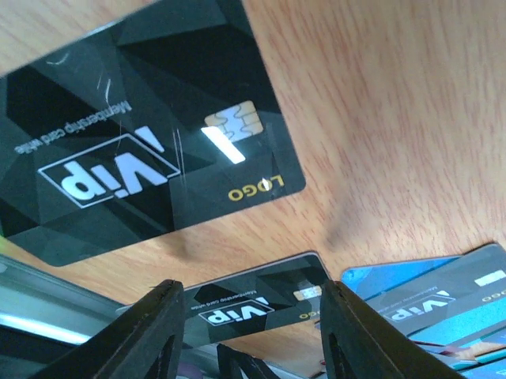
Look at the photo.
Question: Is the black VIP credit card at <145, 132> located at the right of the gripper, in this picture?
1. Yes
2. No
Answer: 2

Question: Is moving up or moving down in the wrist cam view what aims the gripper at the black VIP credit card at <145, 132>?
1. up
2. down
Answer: 1

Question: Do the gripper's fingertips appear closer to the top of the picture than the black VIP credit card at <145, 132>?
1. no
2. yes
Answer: 1

